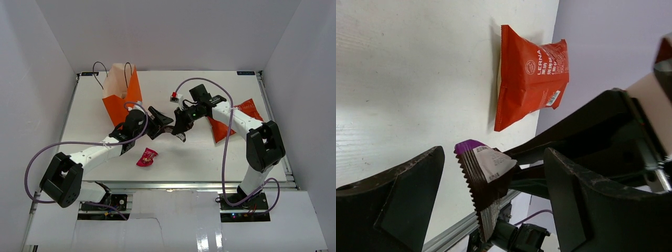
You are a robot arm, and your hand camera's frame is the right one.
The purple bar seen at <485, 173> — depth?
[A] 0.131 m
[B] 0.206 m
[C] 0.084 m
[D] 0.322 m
A
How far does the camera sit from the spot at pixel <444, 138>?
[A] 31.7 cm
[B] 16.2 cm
A
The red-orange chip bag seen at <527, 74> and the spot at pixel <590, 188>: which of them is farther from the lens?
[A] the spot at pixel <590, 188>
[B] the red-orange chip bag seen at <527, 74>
B
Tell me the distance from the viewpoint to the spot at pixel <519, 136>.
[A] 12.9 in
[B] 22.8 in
B
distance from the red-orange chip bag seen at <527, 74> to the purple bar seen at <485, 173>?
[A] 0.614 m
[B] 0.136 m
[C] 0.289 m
C
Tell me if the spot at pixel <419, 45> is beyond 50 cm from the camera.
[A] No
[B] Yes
A
